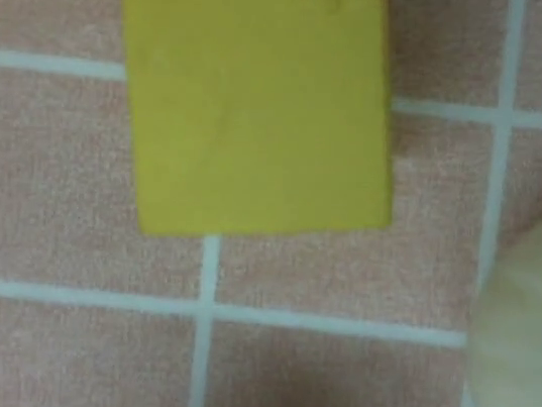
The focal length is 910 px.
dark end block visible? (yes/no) No
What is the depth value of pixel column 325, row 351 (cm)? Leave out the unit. 14.4
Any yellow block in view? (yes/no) Yes
